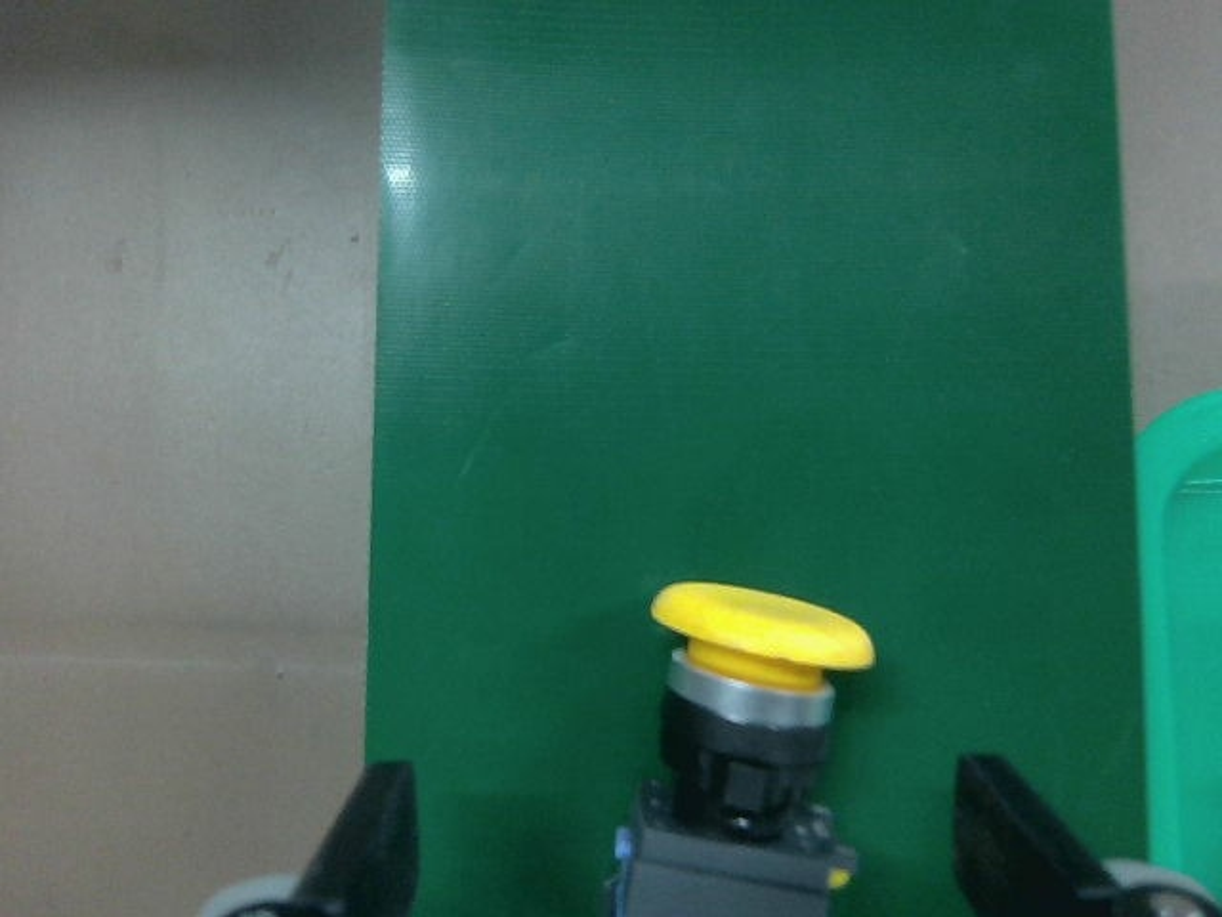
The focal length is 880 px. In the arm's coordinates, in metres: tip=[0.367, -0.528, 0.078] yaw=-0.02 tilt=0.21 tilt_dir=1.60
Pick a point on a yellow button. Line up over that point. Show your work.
Yellow button: pixel (758, 660)
Where the gripper would land: (682, 784)
Gap right in the picture ≈ 0.013 m
Gap up in the picture ≈ 0.023 m
Picture right, in the arm's axes = (cos(yaw), sin(yaw)) = (cos(-0.02), sin(-0.02)) = (1.000, -0.020)
Picture up, in the arm's axes = (-sin(yaw), cos(yaw)) = (0.020, 1.000)
Move = gap right · picture right + gap up · picture up = 0.013 · (1.000, -0.020) + 0.023 · (0.020, 1.000) = (0.013, 0.023) m
Target = tip + move = (0.367, -0.528) + (0.013, 0.023) = (0.380, -0.505) m
Length of the move = √(0.013² + 0.023²) = 0.026 m
Already lined up (within 0.02 m)? 0.026 ≥ 0.02, so no
